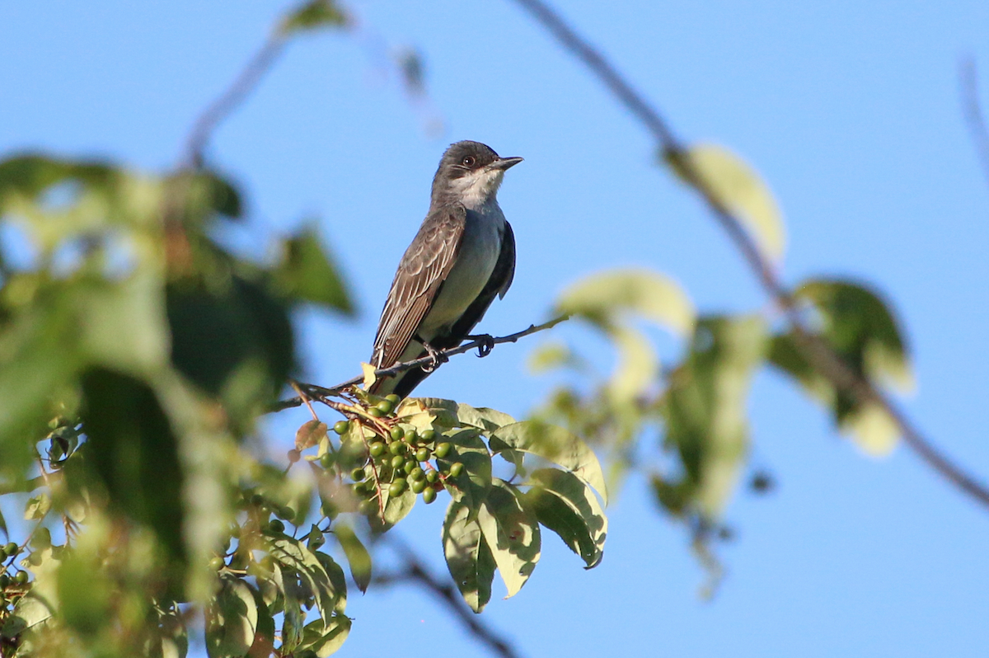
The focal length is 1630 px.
Question: Could you estimate how far the branch silhouette near (419, 362) is from the camera?
Options: 104.0 centimetres | 310.9 centimetres | 179.8 centimetres
Answer: 104.0 centimetres

